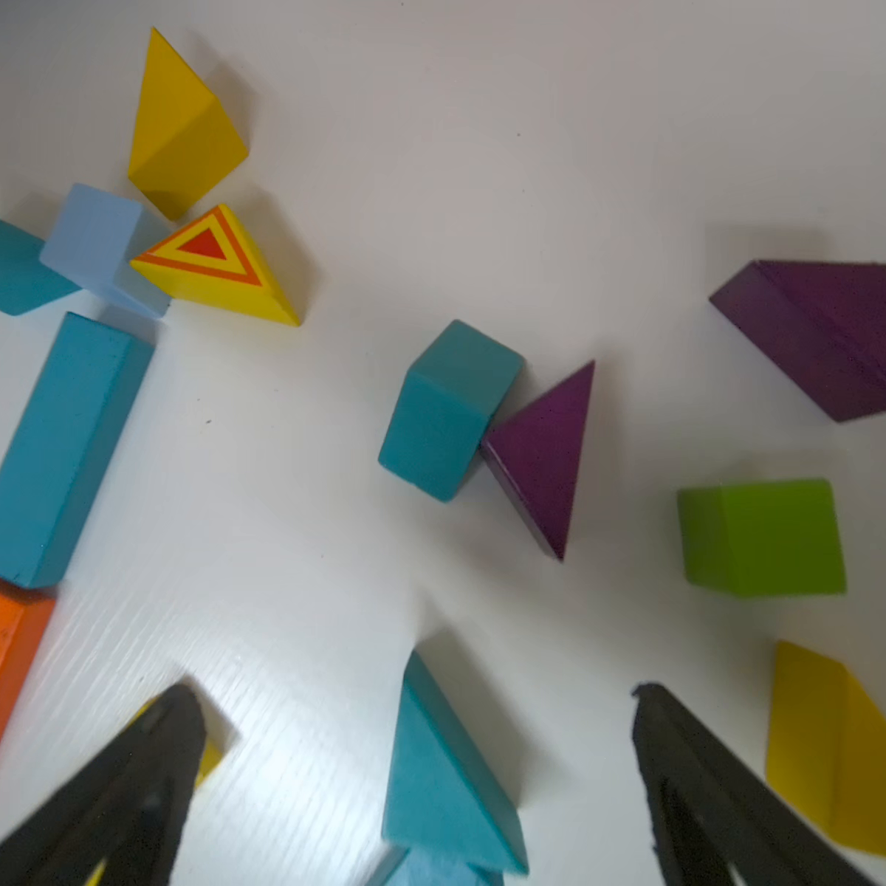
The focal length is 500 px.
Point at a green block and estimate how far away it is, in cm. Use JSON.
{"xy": [760, 533], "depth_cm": 14.1}
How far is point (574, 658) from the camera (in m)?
0.17
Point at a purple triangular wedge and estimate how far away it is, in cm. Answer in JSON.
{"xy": [533, 444], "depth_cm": 15.0}
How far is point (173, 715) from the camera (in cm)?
8.8
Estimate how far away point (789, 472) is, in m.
0.17
